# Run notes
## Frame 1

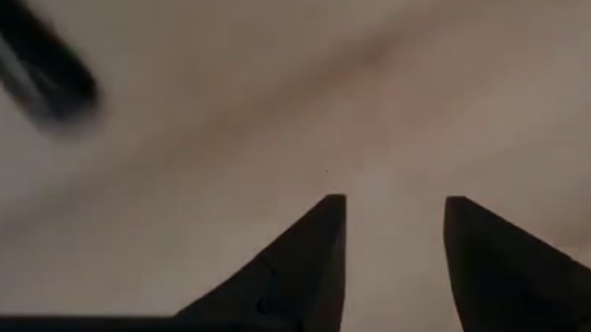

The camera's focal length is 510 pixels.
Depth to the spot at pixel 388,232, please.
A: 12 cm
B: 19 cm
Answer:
B
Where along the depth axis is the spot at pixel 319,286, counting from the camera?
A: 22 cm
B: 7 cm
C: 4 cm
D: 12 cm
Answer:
B
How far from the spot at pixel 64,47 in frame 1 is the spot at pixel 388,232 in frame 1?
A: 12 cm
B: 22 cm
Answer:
A
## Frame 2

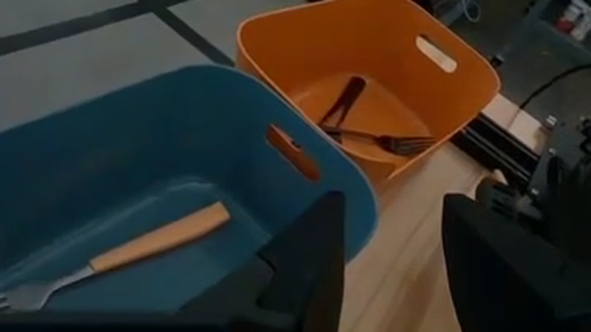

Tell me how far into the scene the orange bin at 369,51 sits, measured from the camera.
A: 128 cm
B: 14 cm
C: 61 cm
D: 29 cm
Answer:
C
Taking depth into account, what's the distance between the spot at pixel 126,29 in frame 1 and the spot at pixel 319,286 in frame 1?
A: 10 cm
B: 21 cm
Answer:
A
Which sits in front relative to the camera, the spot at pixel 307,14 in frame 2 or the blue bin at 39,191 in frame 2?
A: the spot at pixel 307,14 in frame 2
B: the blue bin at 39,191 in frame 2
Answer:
B
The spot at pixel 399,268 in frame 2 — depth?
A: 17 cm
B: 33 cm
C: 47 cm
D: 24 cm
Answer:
C
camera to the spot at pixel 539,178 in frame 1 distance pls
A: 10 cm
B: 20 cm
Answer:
B
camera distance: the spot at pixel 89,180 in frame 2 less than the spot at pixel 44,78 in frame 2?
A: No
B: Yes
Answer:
B
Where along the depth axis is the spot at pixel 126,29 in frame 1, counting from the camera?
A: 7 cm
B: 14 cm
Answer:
B
